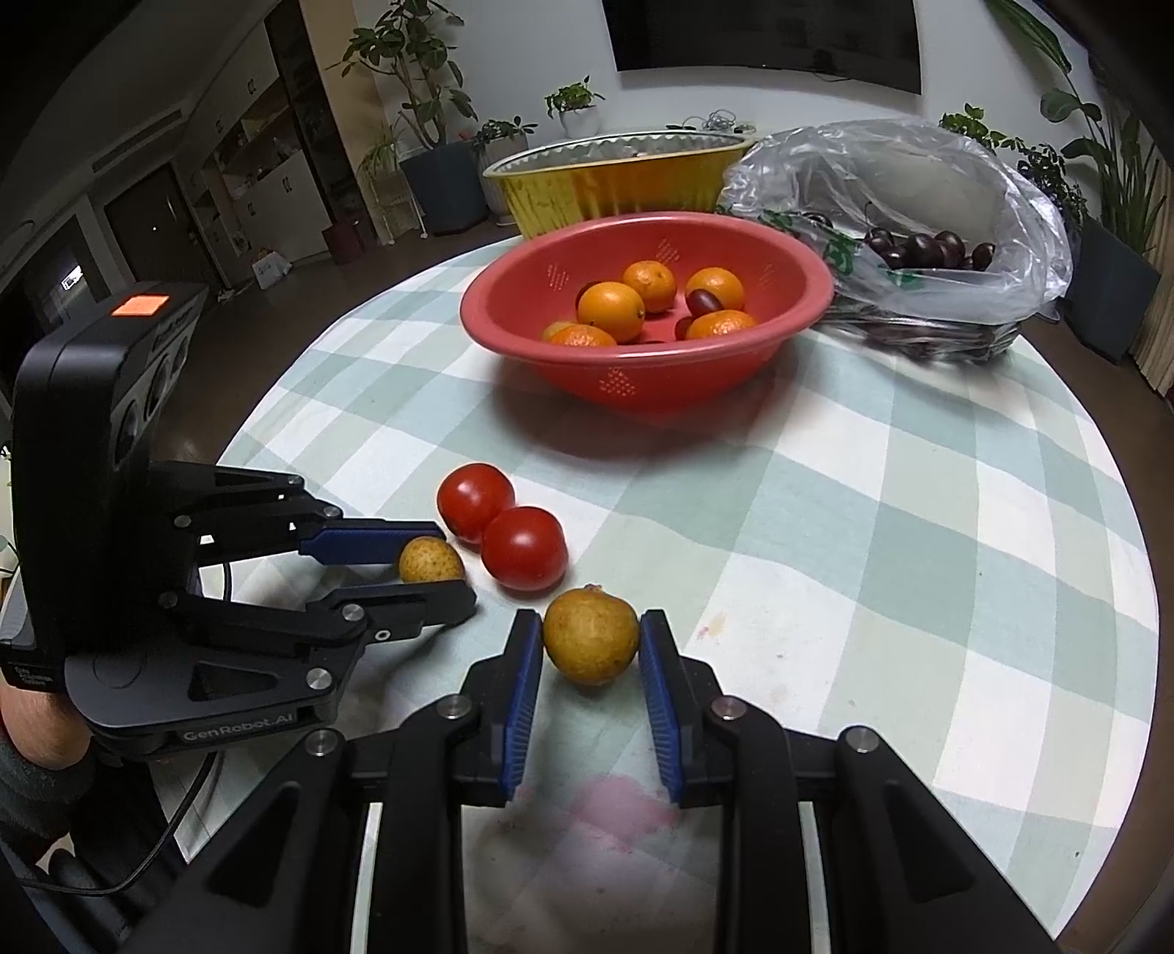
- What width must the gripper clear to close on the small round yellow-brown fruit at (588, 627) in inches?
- 1.0 in
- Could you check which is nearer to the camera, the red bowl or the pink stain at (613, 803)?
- The pink stain
